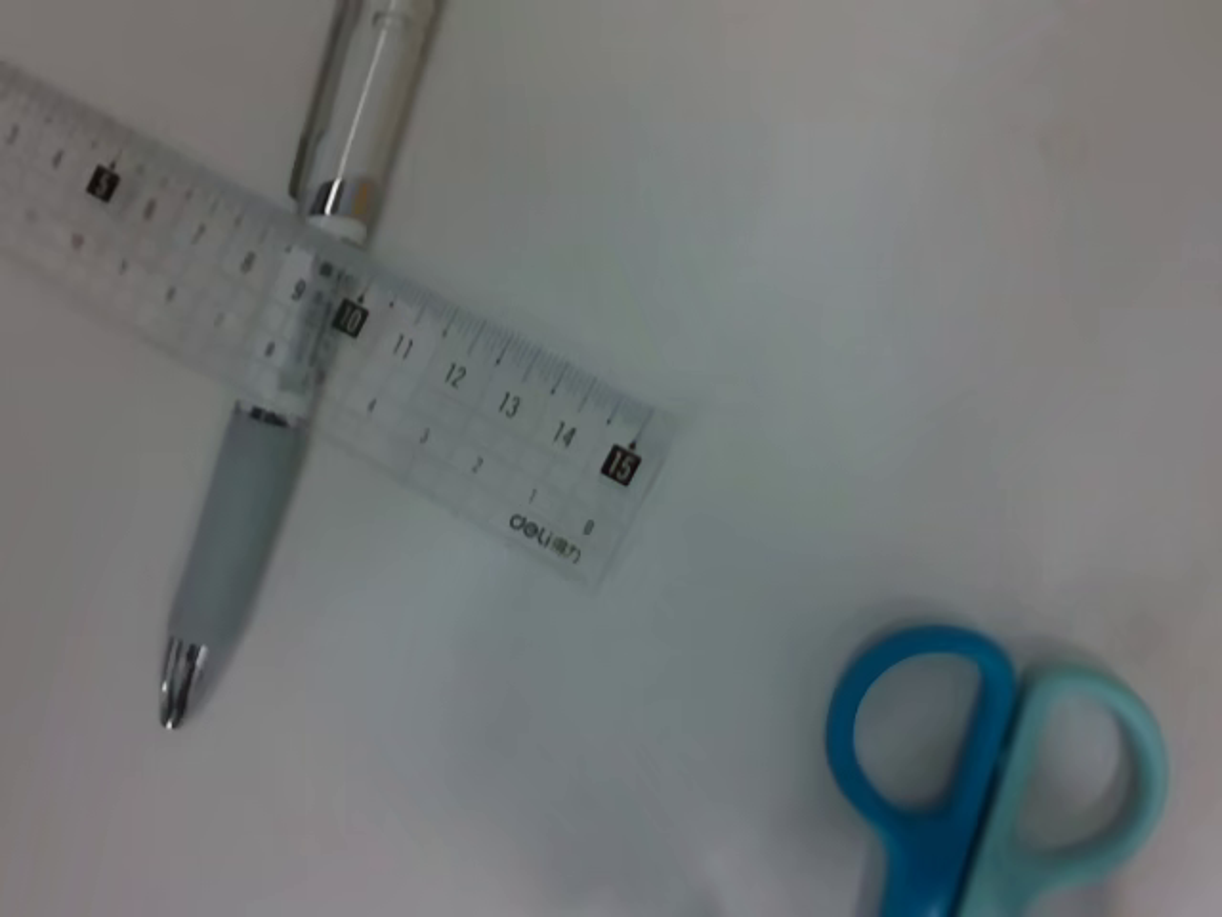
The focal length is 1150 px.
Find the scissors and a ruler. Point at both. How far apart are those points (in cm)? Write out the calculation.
Scissors: at (961, 860), depth ≈ 18.0 cm
Ruler: at (468, 411), depth ≈ 18.9 cm
Gap in the image plane ≈ 10.4 cm
Depth gap = 18.9 - 18.0 = 0.9 cm
Total distance = √(gap in the image plane² + depth gap²) = √(10.4² + 0.9²) = 10.4 cm
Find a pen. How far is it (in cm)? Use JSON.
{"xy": [375, 42], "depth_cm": 18.4}
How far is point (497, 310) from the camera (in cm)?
19.2
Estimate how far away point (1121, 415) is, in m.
0.182
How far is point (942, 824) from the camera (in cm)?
18.1
